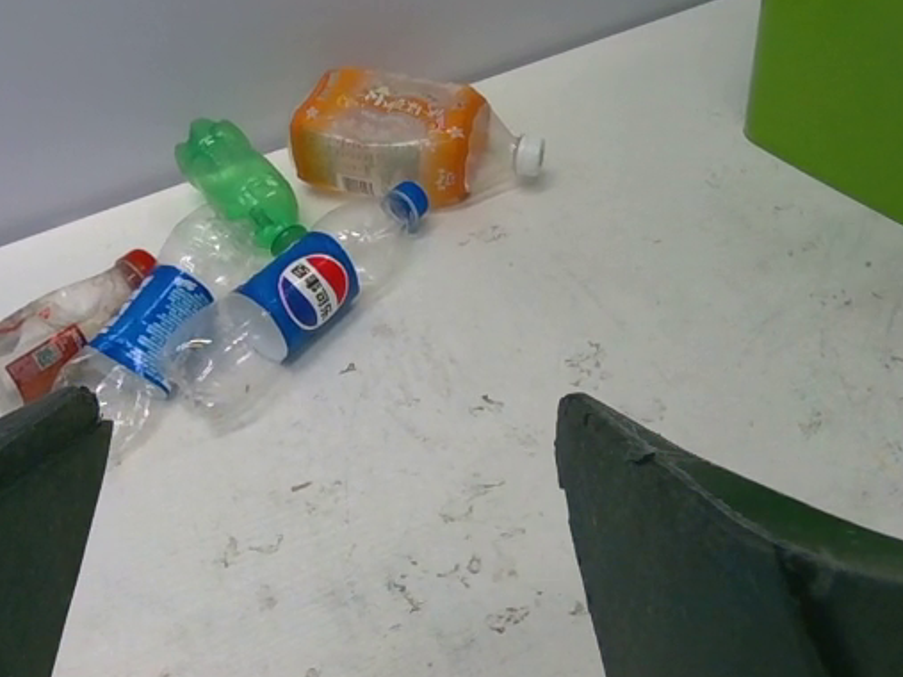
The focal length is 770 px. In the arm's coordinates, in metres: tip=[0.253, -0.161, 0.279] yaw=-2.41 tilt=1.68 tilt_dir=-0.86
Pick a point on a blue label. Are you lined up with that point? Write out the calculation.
Blue label: at (170, 298)
Spot straight below the gripper: below the image
Error right in the image ≈ -0.156 m
Error up in the image ≈ 0.283 m
Image right, in the arm's axes = (cos(yaw), sin(yaw)) = (cos(-2.41), sin(-2.41)) = (-0.744, -0.668)
Image up, in the arm's axes = (-sin(yaw), cos(yaw)) = (0.668, -0.744)
Move = error right * image right + error up * image up = -0.156 * (-0.744, -0.668) + 0.283 * (0.668, -0.744) = (0.305, -0.106) m
Target = tip + move = (0.253, -0.161) + (0.305, -0.106) = (0.558, -0.267) m
Length of the move = sqrt(0.305^2 + (-0.106)^2) = 0.323 m
Lined up (within 0.02 m)? 0.323 >= 0.02, so no
